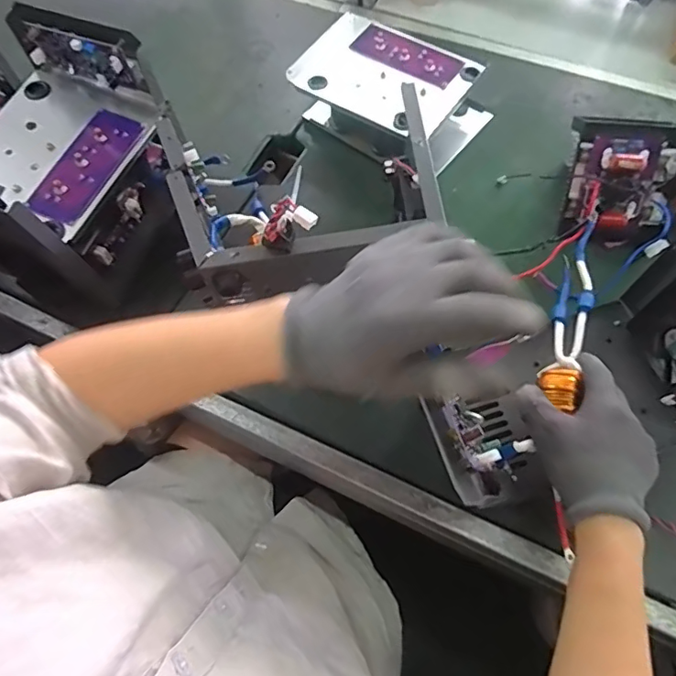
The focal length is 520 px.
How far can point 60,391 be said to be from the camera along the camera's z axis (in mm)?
350

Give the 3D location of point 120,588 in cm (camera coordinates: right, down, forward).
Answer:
(-12.6, 14.5, 30.2)

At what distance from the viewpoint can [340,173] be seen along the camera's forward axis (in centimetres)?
69.1

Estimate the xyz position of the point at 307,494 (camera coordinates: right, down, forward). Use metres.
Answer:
(-0.039, 0.198, 0.664)

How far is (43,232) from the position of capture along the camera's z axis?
1.514ft

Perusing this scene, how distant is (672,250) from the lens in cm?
45.5

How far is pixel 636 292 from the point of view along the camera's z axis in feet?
1.628

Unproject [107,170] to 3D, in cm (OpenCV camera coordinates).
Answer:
(-22.5, -16.3, 50.9)

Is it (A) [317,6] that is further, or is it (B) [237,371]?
(A) [317,6]

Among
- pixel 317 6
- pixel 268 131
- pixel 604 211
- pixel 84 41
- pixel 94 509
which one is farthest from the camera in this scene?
pixel 317 6

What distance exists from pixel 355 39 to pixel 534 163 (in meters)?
0.271

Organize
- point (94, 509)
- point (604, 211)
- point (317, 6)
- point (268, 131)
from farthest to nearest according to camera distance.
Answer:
point (317, 6)
point (268, 131)
point (604, 211)
point (94, 509)

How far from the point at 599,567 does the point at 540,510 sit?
0.335ft

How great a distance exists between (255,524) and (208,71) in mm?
614

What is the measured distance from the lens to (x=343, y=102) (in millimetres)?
620

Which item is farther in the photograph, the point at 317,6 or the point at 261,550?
the point at 317,6

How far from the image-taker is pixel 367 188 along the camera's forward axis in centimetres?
67.6

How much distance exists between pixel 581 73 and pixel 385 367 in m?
0.652

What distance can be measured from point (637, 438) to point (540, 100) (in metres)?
0.479

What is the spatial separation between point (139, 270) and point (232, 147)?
21.2 centimetres

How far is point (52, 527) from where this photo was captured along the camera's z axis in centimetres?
30.0

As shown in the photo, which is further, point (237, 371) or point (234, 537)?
point (234, 537)

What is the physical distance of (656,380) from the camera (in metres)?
0.503
